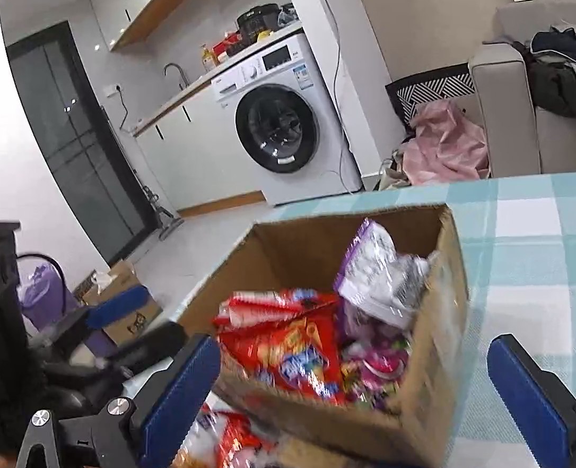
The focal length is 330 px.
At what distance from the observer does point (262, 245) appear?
0.354 meters

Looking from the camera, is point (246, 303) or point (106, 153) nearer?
point (246, 303)

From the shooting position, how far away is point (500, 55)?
0.886 metres

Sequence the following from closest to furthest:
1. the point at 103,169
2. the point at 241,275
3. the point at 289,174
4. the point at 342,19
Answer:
the point at 241,275 < the point at 342,19 < the point at 289,174 < the point at 103,169

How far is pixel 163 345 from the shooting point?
192mm

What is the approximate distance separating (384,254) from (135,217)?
2962 millimetres

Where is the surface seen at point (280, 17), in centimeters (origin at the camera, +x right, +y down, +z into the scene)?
(-10.5, -124.2, 158.7)

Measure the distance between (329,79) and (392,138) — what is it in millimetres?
532

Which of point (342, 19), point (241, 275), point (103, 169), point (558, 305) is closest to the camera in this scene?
point (558, 305)

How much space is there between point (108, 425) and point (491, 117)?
4.116 ft

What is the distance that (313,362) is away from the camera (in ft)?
0.684

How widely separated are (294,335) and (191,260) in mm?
1974

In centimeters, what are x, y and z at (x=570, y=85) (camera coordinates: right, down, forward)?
(89.3, -52.3, 68.4)

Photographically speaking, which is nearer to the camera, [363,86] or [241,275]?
[241,275]

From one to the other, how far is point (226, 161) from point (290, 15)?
1.079 metres

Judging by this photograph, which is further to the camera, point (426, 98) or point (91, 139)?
point (91, 139)

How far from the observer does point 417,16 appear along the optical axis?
1614mm

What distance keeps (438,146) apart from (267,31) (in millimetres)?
1207

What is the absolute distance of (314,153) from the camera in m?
1.755

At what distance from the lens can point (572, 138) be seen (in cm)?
77.2

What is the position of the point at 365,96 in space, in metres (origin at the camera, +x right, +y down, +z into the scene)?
(0.383, -0.733, 1.586)

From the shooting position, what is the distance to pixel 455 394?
194mm

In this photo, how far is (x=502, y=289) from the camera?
0.259 metres
